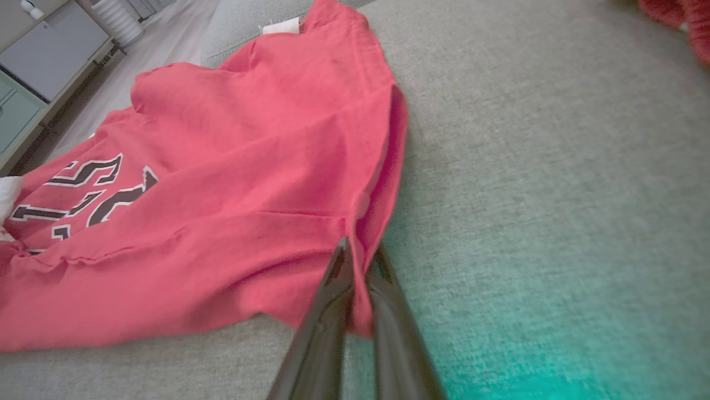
Q1. How do the spot at pixel <415, 183> and the spot at pixel <587, 283> compare, which is closer to the camera?
A1. the spot at pixel <587, 283>

Q2. How far from the spot at pixel <232, 164> is the spot at pixel <587, 283> (m)?
A2. 0.134 m

Q3. The spot at pixel <282, 86> — depth (m)?
A3. 0.162 m

Q4. The spot at pixel <282, 86> to the spot at pixel <157, 14>, how far (m)?
A4. 3.922 m

Q5. Which one is more distant from the lens: the spot at pixel <157, 14> or the spot at pixel <257, 217>?
A5. the spot at pixel <157, 14>

